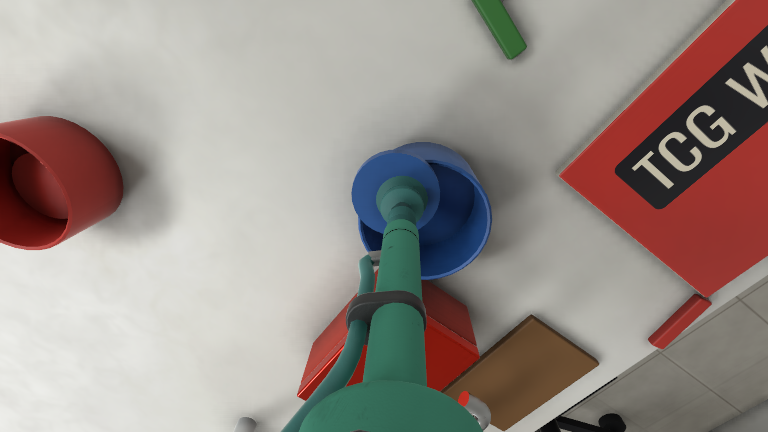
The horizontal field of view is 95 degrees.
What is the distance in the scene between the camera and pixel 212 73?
25.2 centimetres

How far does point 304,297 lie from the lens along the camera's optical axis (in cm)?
33.2

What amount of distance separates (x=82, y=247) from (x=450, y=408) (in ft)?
1.246

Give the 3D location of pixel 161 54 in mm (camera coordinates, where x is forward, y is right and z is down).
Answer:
(249, -157, -114)

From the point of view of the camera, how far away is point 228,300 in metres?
0.337

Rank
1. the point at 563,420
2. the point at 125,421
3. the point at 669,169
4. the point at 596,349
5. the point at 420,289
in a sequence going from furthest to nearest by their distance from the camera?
the point at 563,420 → the point at 125,421 → the point at 596,349 → the point at 669,169 → the point at 420,289

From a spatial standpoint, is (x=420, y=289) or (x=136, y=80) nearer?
(x=420, y=289)

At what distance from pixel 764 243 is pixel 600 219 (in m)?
0.124

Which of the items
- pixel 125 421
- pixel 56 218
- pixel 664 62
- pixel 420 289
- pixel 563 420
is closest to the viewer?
pixel 420 289

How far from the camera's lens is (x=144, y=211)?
30.2 centimetres

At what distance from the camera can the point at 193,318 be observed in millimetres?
349

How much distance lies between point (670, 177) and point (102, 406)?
24.10 inches

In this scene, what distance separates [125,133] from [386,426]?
308mm

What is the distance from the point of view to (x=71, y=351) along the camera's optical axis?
0.377 meters

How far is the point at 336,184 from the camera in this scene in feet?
0.928

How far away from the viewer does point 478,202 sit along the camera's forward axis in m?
0.263

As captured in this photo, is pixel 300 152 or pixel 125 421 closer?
pixel 300 152

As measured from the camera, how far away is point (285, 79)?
0.252 metres

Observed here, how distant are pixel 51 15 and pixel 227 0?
0.125 m

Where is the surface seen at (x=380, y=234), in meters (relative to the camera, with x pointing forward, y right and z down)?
(0.284, -0.003, 0.015)

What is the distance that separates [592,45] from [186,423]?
1.796 feet

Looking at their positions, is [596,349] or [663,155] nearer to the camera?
[663,155]

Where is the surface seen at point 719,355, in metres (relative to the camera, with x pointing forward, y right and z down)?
(1.273, 1.209, 0.503)
